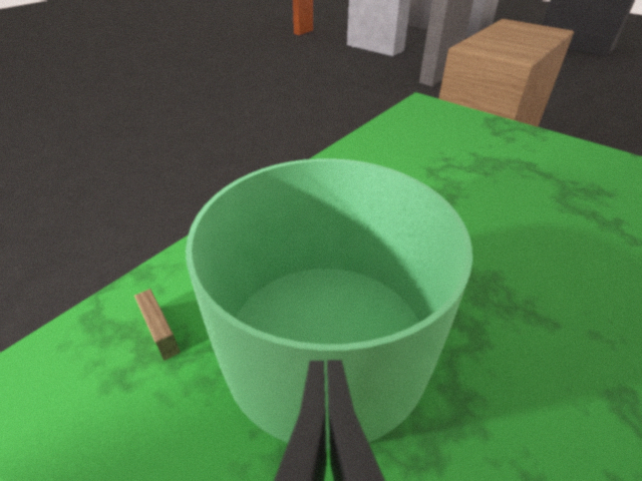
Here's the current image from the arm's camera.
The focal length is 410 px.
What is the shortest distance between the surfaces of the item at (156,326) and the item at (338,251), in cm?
3.1 centimeters.
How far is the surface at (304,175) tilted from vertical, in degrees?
0 degrees.
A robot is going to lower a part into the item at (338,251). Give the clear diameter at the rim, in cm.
15.6 centimeters.
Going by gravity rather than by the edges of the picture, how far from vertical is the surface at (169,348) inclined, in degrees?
0 degrees.
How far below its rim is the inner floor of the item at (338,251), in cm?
10.9 centimeters.
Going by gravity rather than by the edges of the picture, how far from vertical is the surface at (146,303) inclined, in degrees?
90 degrees.
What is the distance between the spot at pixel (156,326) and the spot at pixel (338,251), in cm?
15.5 centimeters.
